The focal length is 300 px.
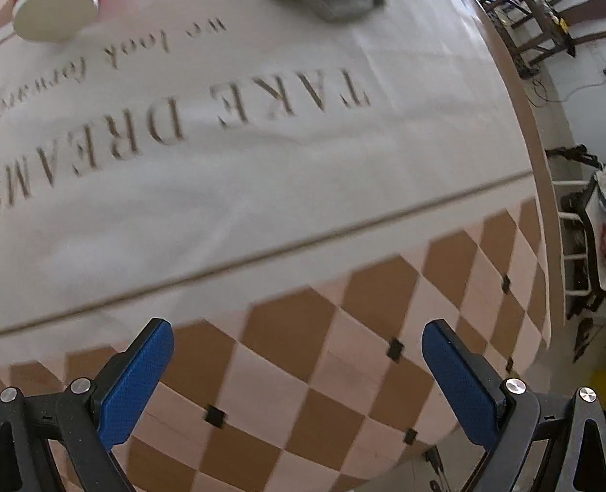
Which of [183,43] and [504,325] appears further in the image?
[504,325]

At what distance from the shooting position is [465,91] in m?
0.168

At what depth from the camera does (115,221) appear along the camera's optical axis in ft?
0.379

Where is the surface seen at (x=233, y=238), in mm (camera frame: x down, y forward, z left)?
(-3, 130, 30)

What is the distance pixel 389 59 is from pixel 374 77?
2.1cm

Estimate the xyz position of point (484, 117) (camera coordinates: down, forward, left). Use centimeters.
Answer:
(-9.1, 17.2, -13.2)

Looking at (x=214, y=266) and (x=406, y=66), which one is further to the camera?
(x=406, y=66)

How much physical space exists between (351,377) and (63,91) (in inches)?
8.55

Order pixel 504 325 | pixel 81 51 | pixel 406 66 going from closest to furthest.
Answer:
pixel 81 51
pixel 406 66
pixel 504 325

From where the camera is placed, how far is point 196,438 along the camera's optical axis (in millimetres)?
123

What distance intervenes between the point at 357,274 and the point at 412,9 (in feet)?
0.644

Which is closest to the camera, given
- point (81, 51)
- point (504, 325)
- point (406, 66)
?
point (81, 51)

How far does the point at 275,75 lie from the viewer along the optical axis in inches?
5.28

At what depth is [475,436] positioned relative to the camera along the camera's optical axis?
0.206 ft

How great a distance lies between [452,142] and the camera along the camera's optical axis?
0.532 ft

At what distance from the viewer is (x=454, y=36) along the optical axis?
169 millimetres

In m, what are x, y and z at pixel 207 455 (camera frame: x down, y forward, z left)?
(0.112, 0.124, 0.050)

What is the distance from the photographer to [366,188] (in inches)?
5.75

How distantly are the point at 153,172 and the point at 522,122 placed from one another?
27.3 cm

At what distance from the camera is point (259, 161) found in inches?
5.21

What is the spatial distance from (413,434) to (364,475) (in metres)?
0.041

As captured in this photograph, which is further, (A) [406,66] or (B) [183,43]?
(A) [406,66]

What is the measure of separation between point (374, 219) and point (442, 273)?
54 mm
